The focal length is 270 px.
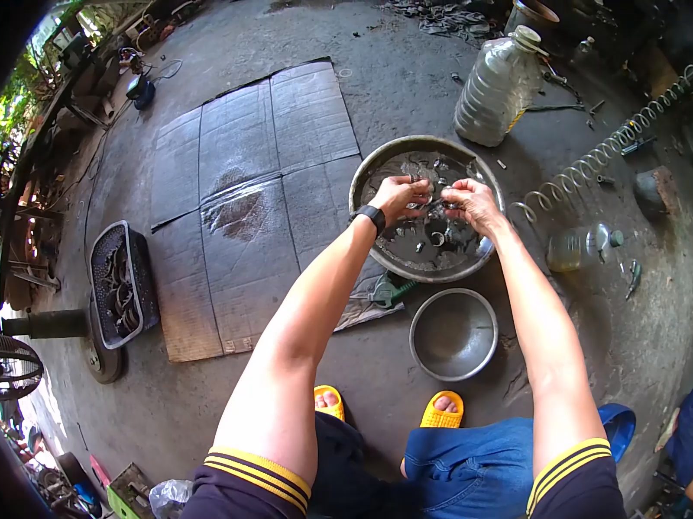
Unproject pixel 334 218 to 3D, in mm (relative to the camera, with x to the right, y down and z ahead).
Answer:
(-27, -92, 595)

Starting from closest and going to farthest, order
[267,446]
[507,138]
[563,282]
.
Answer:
1. [267,446]
2. [563,282]
3. [507,138]

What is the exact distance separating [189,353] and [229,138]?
1.947 feet

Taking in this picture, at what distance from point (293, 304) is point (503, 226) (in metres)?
0.319

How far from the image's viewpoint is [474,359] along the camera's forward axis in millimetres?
495

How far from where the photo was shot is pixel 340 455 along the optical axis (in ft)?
0.746

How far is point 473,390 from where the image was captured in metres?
0.514

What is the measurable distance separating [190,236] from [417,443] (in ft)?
2.421

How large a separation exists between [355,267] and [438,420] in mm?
424

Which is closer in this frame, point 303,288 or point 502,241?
point 303,288

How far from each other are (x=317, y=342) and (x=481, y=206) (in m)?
0.321

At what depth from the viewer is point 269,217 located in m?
0.609

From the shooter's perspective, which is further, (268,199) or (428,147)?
(268,199)

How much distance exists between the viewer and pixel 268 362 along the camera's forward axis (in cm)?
21.6

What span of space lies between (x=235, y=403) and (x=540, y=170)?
0.819 m

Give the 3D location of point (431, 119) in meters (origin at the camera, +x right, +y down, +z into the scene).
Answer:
(0.219, -0.379, 0.615)

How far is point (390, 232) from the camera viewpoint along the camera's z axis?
1.764 feet

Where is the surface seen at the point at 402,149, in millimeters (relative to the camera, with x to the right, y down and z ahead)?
(119, -245, 544)

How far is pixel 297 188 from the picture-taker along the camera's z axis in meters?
0.611

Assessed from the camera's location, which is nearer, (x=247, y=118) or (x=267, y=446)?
(x=267, y=446)

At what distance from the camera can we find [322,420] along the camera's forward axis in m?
0.266

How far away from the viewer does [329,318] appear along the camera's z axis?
10.93 inches

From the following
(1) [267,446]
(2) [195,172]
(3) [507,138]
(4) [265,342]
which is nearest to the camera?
(1) [267,446]
